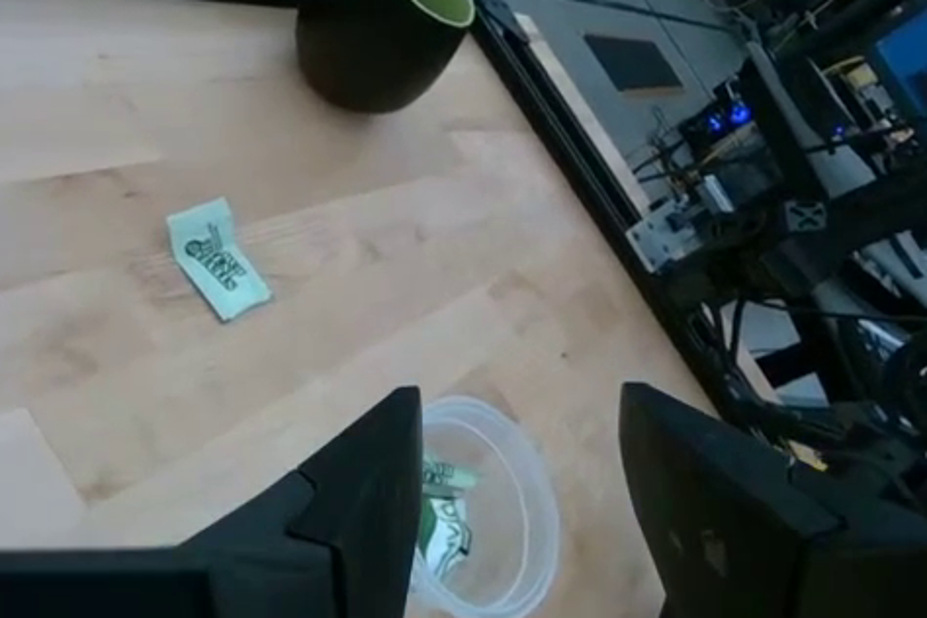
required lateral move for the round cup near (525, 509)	Right
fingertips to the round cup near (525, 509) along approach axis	0.200 m
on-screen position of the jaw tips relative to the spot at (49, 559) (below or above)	Above
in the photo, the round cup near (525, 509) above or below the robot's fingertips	Below
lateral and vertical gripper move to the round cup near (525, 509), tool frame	0.027 m right and 0.182 m down
